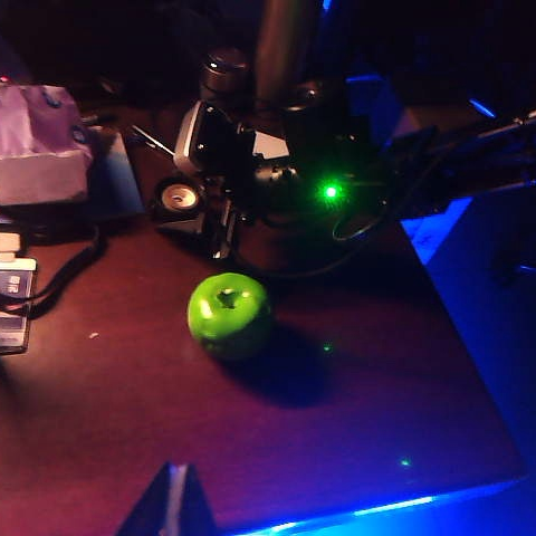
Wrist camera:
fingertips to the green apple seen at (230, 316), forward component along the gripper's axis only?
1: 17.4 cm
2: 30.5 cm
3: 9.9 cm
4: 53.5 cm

2: 30.5 cm

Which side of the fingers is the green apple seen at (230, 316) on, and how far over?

1.0 cm right

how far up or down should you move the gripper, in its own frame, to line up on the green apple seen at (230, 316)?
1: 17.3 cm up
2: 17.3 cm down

2: 17.3 cm down

